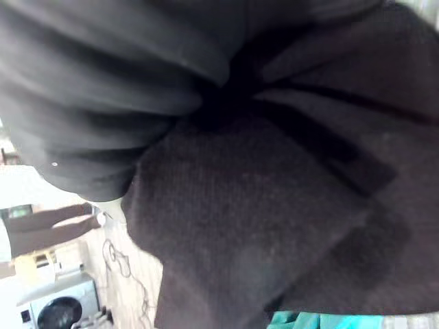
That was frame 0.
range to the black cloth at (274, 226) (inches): 2.4
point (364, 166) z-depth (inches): 2.4
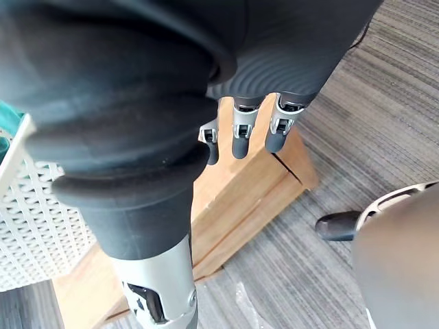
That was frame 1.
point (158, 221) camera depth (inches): 2.6
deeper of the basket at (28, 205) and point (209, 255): point (209, 255)
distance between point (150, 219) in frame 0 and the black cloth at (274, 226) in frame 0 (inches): 1.5
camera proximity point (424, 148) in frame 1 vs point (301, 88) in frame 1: point (301, 88) in frame 1
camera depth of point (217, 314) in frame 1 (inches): 27.1
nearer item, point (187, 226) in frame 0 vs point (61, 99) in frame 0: point (61, 99) in frame 0
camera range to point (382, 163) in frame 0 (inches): 2.3
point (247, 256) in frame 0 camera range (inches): 2.4
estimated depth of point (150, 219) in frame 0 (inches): 2.6
